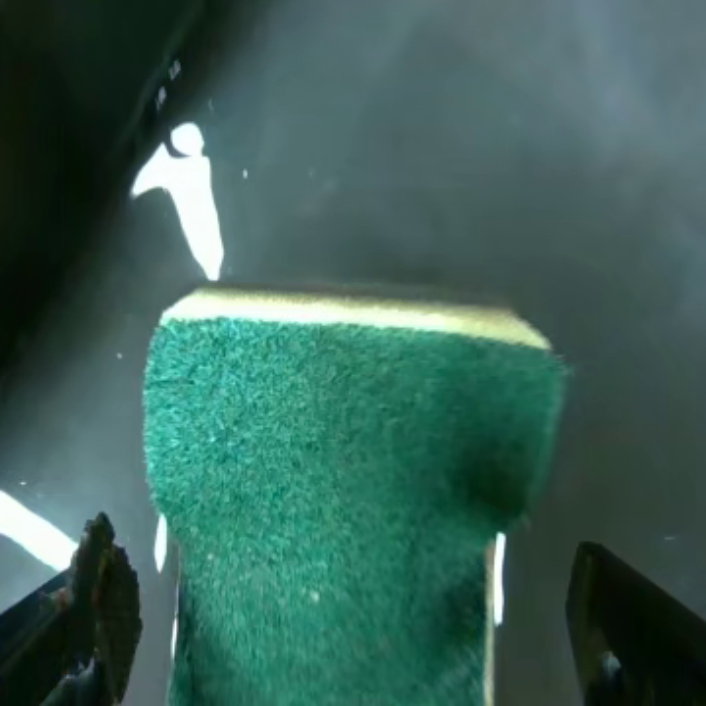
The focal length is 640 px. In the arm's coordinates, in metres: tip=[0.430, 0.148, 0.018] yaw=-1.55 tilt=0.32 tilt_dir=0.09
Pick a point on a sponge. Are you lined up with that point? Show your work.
Sponge: at (353, 412)
Spot straight below the gripper: (347, 579)
Gap right in the image ≈ 0.001 m
Gap up in the image ≈ 0.027 m
Image right, in the arm's axes = (cos(yaw), sin(yaw)) = (cos(-1.55), sin(-1.55)) = (0.021, -1.000)
Image up, in the arm's axes = (-sin(yaw), cos(yaw)) = (1.000, 0.021)
Move = gap right × image right + gap up × image up = 0.001 × (0.021, -1.000) + 0.027 × (1.000, 0.021) = (0.027, 0.000) m
Goal = tip + move = (0.430, 0.148) + (0.027, 0.000) = (0.457, 0.148) m
Length of the move = √(0.027² + 0.000²) = 0.027 m
Lined up (within 0.02 m)? 0.027 ≥ 0.02, so no
